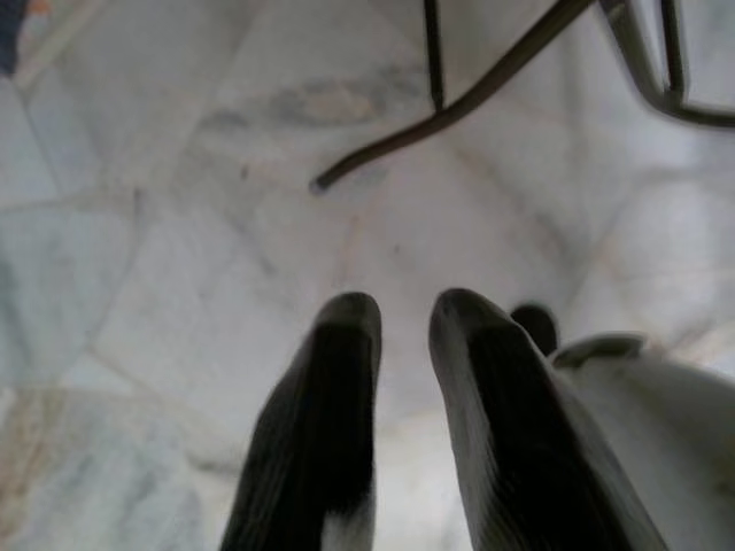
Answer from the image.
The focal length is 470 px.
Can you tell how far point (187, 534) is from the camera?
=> Point (187, 534) sits about 72.8 cm away.
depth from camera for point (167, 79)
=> Somewhere near 83.2 cm.
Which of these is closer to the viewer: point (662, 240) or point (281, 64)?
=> It's point (662, 240).
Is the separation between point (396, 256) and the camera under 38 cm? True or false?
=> False
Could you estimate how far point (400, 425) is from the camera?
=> Depth: 66.0 cm.
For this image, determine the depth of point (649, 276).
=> It's roughly 61.3 cm from the lens.
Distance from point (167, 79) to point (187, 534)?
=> Estimated: 77.0 cm.
